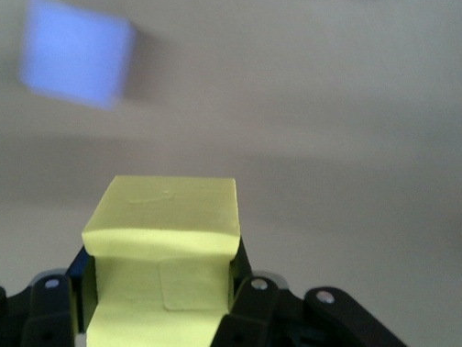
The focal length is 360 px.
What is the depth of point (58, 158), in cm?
33.0
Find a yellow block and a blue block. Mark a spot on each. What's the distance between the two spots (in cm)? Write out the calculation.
Yellow block: at (160, 236), depth ≈ 13.2 cm
Blue block: at (77, 49), depth ≈ 24.4 cm
Gap across the image ≈ 11.6 cm
Depth gap = 24.4 - 13.2 = 11.2 cm
Total distance = √(gap across the image² + depth gap²) = √(11.6² + 11.2²) = 16.1 cm
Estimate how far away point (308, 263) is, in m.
0.364
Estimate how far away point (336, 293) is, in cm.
10.6
